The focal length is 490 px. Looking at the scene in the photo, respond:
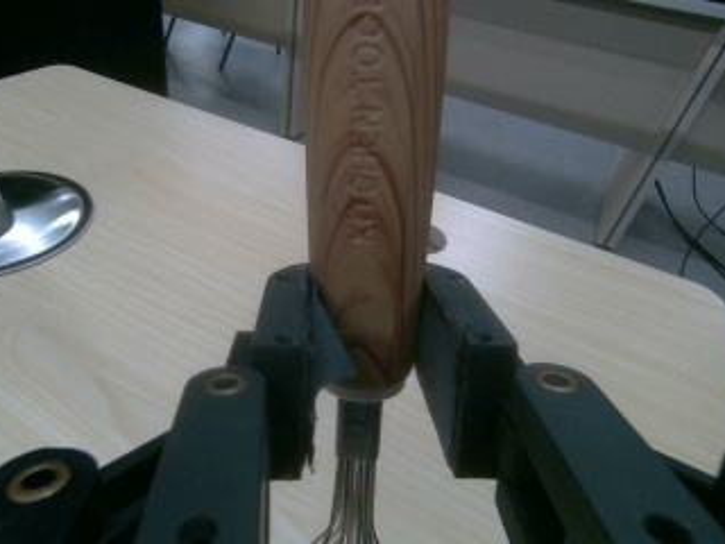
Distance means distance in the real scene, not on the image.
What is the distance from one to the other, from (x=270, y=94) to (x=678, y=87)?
1501mm

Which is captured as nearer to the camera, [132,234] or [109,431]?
[109,431]

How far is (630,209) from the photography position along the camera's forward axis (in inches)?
62.95

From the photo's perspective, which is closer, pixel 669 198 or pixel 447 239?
pixel 447 239

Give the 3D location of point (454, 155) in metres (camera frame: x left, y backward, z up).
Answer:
(-0.365, -2.027, 0.471)

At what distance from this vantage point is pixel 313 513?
246 mm

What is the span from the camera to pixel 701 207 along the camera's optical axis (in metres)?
1.981

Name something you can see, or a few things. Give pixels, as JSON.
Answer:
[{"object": "wooden handle", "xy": [372, 193]}]

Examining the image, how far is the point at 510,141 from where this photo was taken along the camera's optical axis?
7.221 feet

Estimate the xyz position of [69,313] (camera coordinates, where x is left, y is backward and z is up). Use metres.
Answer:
(0.198, -0.315, -0.028)

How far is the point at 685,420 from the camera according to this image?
0.333m

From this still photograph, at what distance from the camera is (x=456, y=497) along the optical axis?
267 millimetres

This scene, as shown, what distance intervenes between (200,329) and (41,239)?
0.155m

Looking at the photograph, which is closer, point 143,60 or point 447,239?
point 447,239

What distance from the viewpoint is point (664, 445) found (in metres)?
0.316

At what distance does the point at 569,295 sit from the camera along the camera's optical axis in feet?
1.359

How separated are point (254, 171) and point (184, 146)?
0.281 feet

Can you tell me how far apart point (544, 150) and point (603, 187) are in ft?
0.989
